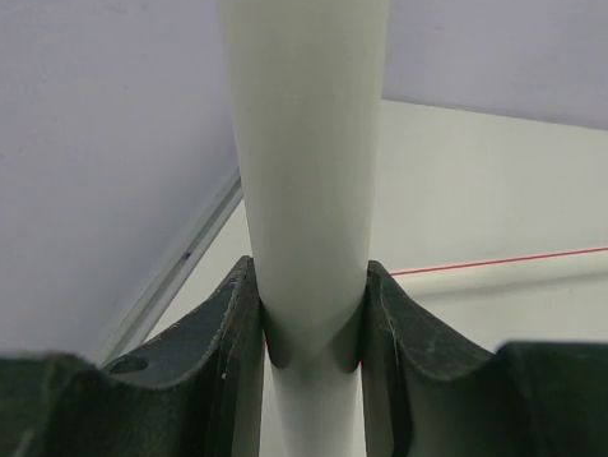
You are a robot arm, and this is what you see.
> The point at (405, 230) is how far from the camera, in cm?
51.6 centimeters
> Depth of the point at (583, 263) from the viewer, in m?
0.468 meters
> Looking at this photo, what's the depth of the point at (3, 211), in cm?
35.4 centimeters
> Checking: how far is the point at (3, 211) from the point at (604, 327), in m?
0.478 meters
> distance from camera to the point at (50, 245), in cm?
40.3 centimeters
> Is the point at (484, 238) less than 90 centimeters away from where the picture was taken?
Yep
